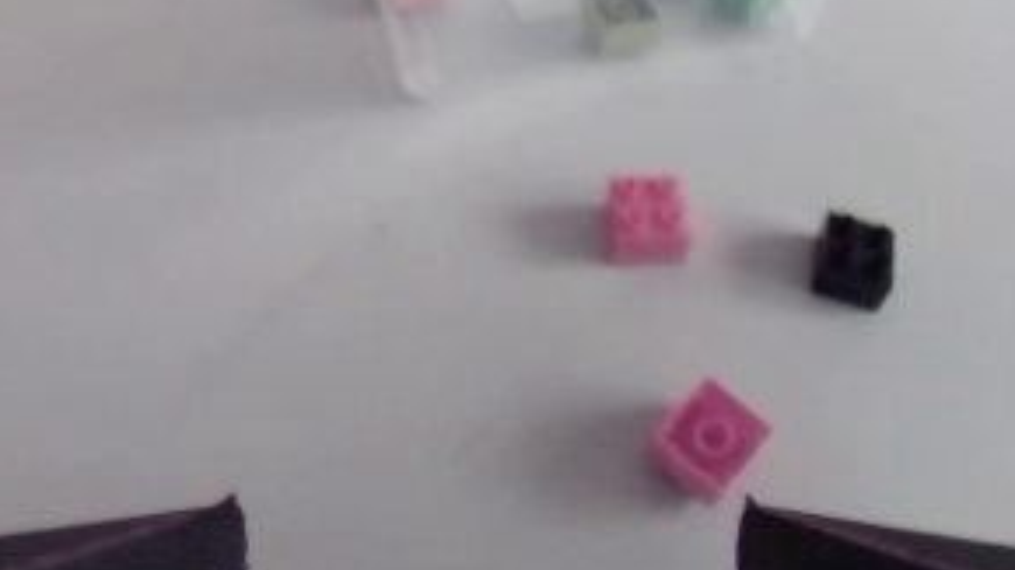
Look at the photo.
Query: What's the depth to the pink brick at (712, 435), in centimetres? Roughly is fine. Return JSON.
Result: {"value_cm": 27}
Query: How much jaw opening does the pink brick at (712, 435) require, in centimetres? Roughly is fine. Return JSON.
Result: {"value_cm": 3}
